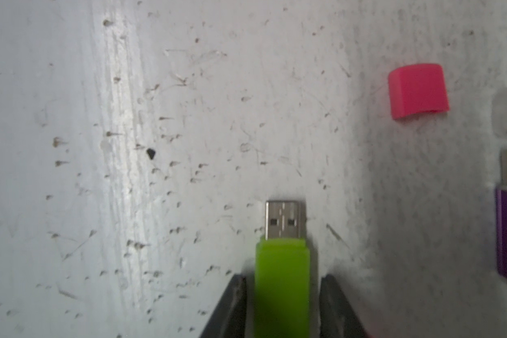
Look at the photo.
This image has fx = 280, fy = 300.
How far away does the pink cap sit from the point where this was shot?
Answer: 98mm.
Please check if the pink cap's width goes beyond 30mm.
Answer: No.
How much distance separates the camera from the green drive?
Answer: 90mm.
What's the length of the vector from the green drive at (283, 273) to the pink cap at (418, 91)?
Answer: 75mm.
